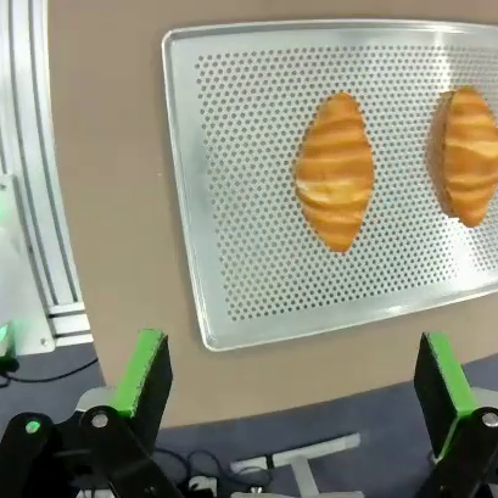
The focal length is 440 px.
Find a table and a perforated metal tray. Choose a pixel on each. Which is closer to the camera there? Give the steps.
Table: at (112, 96), depth ~ 36.9 cm
Perforated metal tray: at (234, 267), depth ~ 41.9 cm
Depths: 36.9 < 41.9
Closer: table
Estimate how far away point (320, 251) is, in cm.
43.6
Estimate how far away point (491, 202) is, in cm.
47.2
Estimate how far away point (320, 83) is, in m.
0.41
